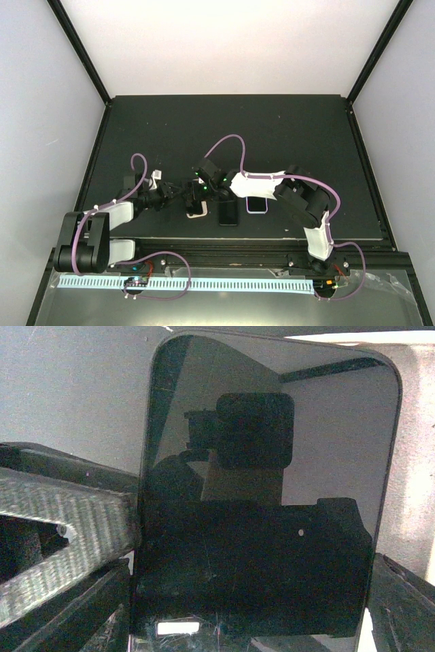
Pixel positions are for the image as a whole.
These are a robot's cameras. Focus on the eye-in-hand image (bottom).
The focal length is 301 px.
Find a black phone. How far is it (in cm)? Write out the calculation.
Position in the image: (268, 476)
Edges: (141, 487), (380, 511)
Size in the image = sqrt((380 - 141)^2 + (511 - 487)^2) = 240 px
Actual size: about 7.1 cm
Distance from the camera = focal length * actual size / size in the image = 301 * 7.1 / 240 = 8.9 cm
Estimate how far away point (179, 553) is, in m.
0.088
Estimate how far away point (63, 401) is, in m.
0.214
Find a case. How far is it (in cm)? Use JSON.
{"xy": [432, 437], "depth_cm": 8.5}
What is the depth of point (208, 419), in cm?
8.4
